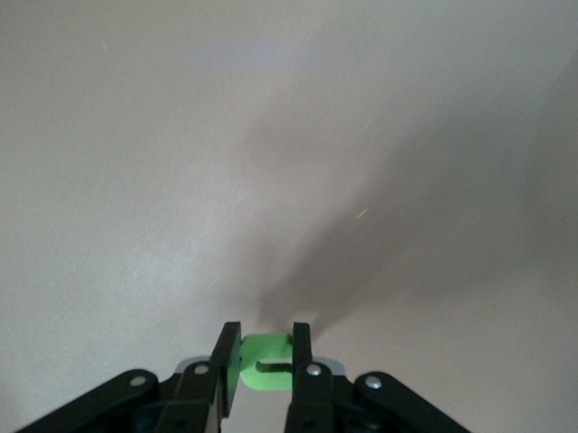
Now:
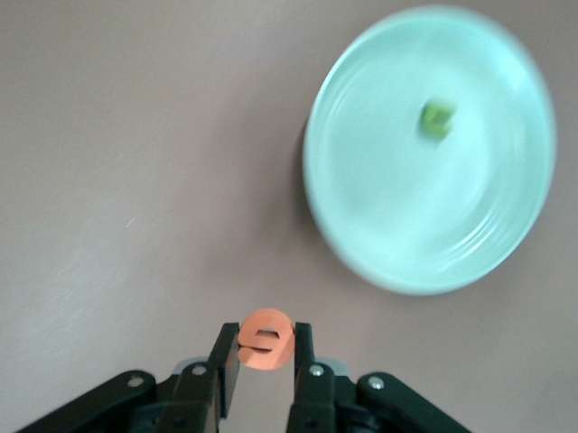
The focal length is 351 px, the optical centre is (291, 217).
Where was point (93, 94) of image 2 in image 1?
[350, 29]
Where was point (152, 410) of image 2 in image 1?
on the gripper
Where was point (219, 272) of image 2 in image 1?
[462, 303]
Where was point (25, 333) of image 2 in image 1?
[205, 328]
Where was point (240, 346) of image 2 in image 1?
moved
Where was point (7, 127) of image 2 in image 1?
[237, 63]
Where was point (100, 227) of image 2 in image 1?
[321, 212]
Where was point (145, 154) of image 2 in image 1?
[401, 121]
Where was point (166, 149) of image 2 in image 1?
[431, 118]
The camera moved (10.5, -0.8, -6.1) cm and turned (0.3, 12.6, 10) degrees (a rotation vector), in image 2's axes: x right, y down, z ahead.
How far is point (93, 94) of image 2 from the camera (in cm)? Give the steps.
Match in image 1: (350, 29)
Lens distortion: small
Corrected for the turn = (350, 29) rotated by (-0.3, -12.6, -10) degrees = (239, 31)
Shift in x = 239 - 93 = 146 px
Pixels from centre = 239 - 291 = -52 px
Depth = (focal length * move right - pixels from centre * move ahead) / shift = (351 * 10.5 - (-52) * (-6.1)) / 146 = (3685.5 - 317.2) / 146 = 3368.3 / 146 = 23.1 cm
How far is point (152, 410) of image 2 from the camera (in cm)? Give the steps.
Match in image 1: it moves with the camera, so can't triangulate
Estimated depth ~ 10.5 cm
